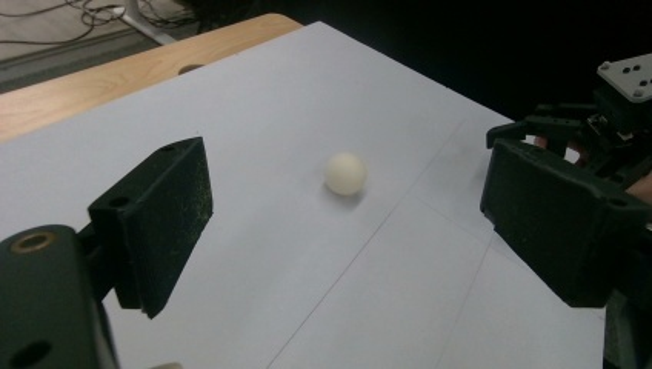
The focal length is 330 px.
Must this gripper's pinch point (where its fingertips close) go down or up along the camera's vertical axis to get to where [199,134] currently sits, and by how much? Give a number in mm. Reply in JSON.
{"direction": "up", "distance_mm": 47}

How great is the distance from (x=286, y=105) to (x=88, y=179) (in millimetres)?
217

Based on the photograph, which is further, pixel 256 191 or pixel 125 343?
pixel 256 191

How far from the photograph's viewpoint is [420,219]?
1.065 ft

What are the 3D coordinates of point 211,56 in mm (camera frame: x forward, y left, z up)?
(490, 168, 190)

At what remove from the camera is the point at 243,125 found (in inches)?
14.37

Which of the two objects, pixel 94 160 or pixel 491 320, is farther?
pixel 94 160

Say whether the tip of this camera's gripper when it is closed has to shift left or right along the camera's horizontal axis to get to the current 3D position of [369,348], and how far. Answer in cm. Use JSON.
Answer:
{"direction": "right", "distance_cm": 2.6}

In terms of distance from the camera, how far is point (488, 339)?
25.6 cm

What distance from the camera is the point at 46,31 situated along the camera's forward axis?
5.281 feet

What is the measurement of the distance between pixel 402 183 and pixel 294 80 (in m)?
0.21

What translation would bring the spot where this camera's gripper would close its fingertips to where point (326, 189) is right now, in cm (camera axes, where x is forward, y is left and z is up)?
(21.8, 0.4, -1.0)

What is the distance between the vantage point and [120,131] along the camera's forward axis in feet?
1.07

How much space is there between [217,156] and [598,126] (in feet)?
1.20

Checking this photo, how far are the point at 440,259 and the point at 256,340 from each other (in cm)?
17.1

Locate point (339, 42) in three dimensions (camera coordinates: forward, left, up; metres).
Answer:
(0.550, -0.022, 0.236)

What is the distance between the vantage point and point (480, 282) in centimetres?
29.0

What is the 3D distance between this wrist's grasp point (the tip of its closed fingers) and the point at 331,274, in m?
0.18

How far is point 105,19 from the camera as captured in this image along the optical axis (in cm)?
177.0

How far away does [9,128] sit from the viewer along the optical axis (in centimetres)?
33.0

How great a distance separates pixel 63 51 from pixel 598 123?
6.548 ft

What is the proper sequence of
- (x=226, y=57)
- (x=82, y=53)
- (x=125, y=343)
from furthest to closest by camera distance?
(x=82, y=53)
(x=226, y=57)
(x=125, y=343)

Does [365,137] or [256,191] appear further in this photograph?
[365,137]

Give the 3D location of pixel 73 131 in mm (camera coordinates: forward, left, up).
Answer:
(316, 241, 51)

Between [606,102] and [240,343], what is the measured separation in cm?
35.7

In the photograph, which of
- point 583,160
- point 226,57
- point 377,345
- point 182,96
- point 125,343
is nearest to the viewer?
point 125,343

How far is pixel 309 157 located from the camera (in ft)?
1.15
